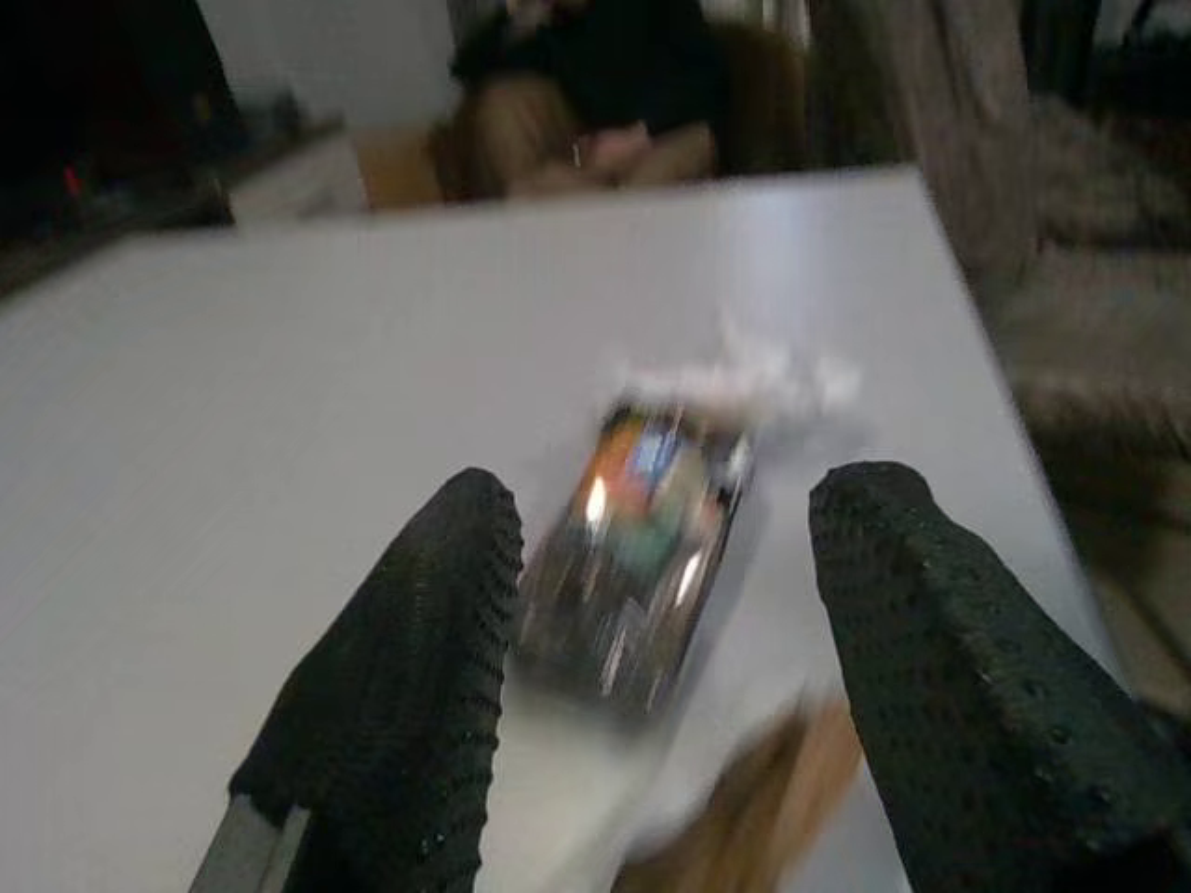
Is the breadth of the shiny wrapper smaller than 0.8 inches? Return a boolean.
False
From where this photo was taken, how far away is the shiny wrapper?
9.0 inches
